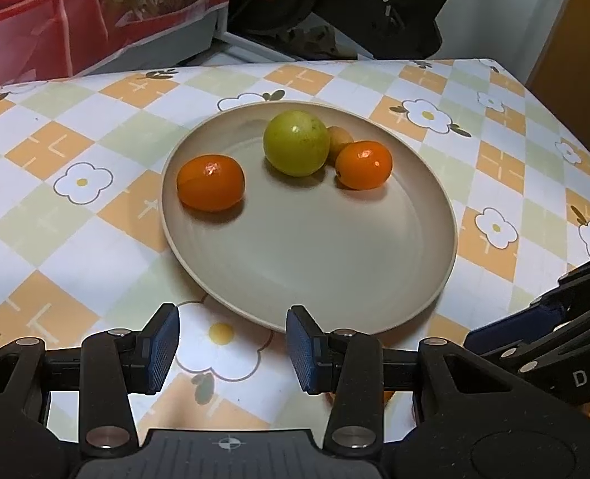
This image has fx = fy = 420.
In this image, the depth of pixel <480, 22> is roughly 117.0 cm.
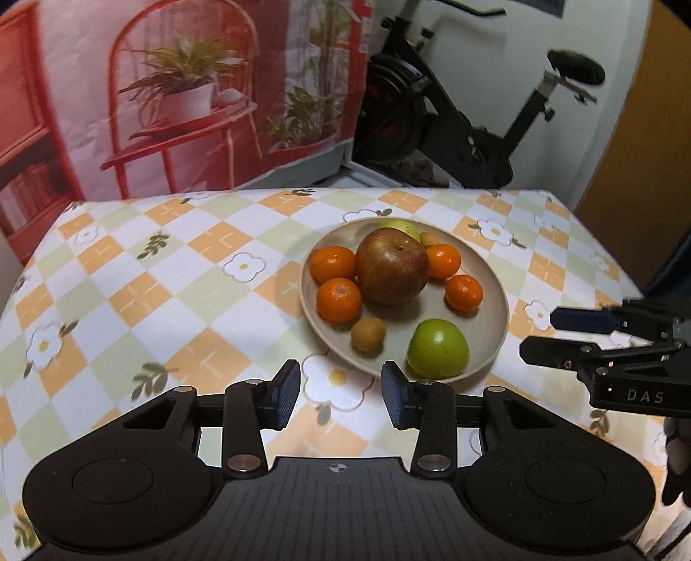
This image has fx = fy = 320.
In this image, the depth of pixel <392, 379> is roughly 12.6 cm.
